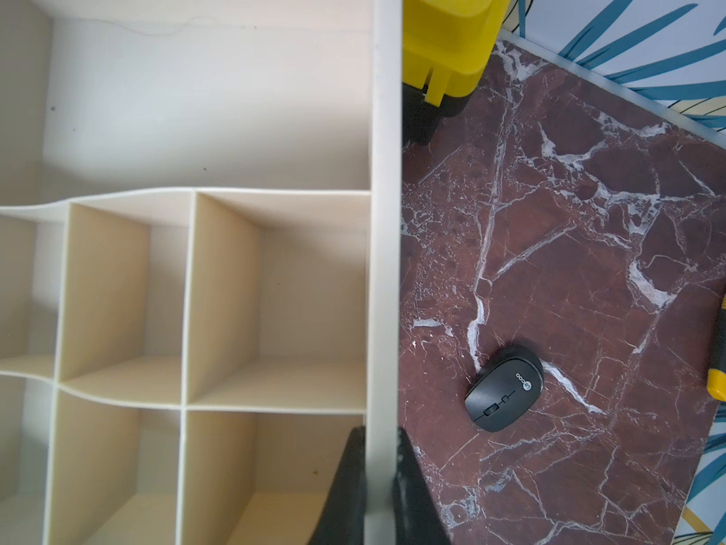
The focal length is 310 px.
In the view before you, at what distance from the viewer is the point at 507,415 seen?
33.5 centimetres

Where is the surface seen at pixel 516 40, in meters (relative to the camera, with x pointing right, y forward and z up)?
(0.196, 0.377, 0.275)

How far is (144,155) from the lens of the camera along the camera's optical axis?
13.6 centimetres

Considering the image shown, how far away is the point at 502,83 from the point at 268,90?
35.3 centimetres

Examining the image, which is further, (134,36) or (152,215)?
(134,36)

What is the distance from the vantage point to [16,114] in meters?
0.13

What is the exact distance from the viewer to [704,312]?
35.7cm

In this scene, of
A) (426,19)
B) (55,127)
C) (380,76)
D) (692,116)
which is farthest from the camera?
(692,116)

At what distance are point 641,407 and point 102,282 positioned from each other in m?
0.51

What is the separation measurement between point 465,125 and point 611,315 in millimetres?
280

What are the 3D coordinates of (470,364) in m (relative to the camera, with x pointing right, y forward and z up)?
(0.129, 0.360, -0.102)

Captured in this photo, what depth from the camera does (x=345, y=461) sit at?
0.260 feet

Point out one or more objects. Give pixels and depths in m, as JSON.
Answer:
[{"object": "black mouse", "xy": [504, 387], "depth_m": 0.332}]

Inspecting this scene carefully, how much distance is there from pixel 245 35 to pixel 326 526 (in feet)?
0.56

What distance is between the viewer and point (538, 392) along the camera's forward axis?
1.082 ft

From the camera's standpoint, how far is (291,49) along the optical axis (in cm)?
13.6

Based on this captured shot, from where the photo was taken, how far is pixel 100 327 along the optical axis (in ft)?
0.37

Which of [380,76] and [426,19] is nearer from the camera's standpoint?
[380,76]
